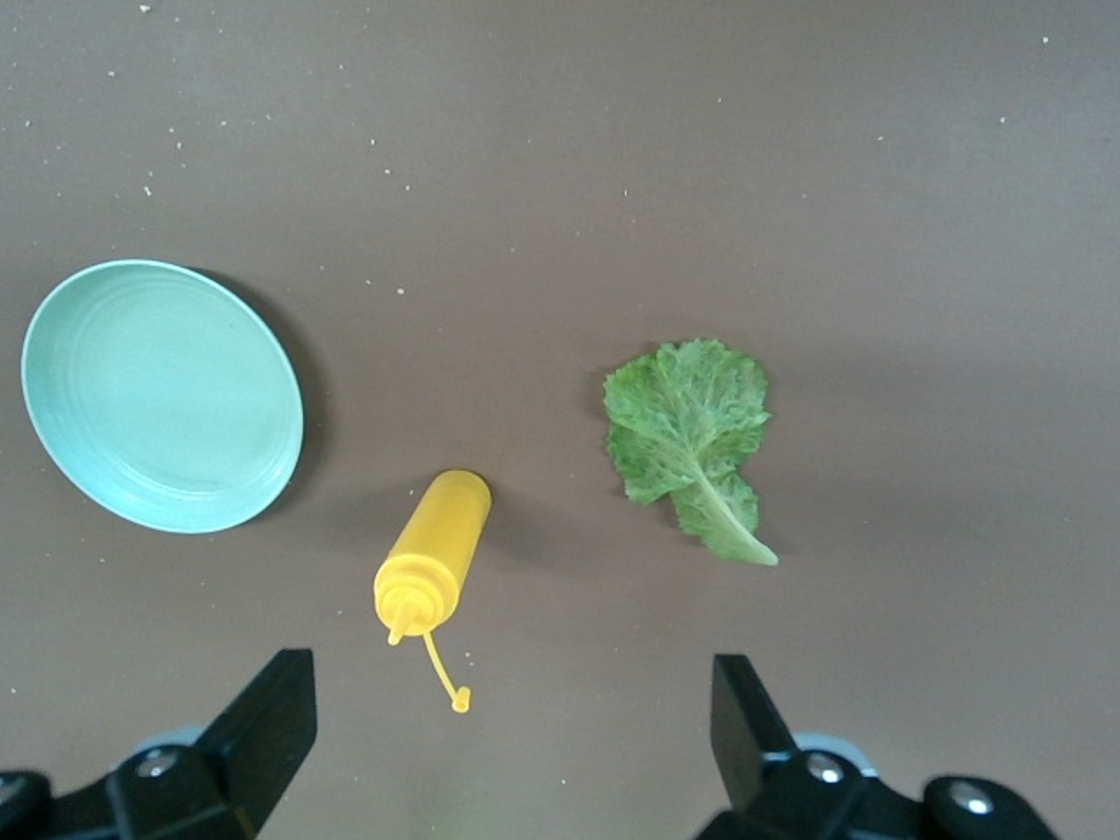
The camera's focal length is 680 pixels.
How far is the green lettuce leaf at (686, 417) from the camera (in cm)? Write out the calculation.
Physical span ≈ 13.7 cm
Opposite edges: (683, 344), (693, 534)
Span in the image = √((693 − 683)² + (534 − 344)²) = 190 px
Distance = focal length × physical span / span in the image = 680 × 13.7 / 190 = 49.0 cm
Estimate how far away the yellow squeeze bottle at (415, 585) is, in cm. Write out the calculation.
Physical span ≈ 4.9 cm
Opposite edges: (373, 581), (460, 591)
Span in the image = √((460 − 373)² + (591 − 581)²) = 88 px
Distance = focal length × physical span / span in the image = 680 × 4.9 / 88 = 37.9 cm
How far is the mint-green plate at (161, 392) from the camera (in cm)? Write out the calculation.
Physical span ≈ 19.8 cm
Opposite edges: (55, 289), (269, 503)
Span in the image = √((269 − 55)² + (503 − 289)²) = 303 px
Distance = focal length × physical span / span in the image = 680 × 19.8 / 303 = 44.4 cm
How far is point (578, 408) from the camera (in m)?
0.48
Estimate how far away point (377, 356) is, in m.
0.48
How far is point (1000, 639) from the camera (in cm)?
52.2
